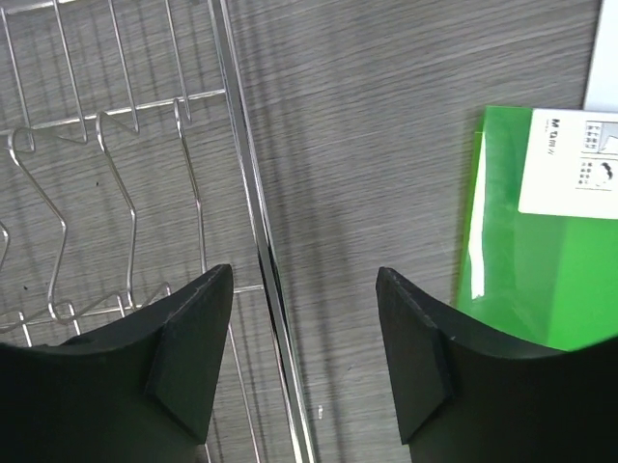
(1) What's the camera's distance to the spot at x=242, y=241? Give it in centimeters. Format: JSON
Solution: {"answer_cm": 22.9}
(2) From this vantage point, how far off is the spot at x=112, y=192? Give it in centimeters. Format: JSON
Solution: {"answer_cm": 23.5}
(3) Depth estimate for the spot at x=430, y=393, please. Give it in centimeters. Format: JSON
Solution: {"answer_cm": 8.6}
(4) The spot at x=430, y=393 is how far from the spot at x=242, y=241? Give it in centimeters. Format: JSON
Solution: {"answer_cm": 16.1}
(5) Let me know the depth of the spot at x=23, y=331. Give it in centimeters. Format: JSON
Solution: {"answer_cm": 25.1}
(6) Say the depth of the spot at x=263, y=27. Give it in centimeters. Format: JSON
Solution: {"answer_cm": 21.6}
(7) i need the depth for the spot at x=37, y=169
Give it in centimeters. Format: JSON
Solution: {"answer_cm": 23.9}
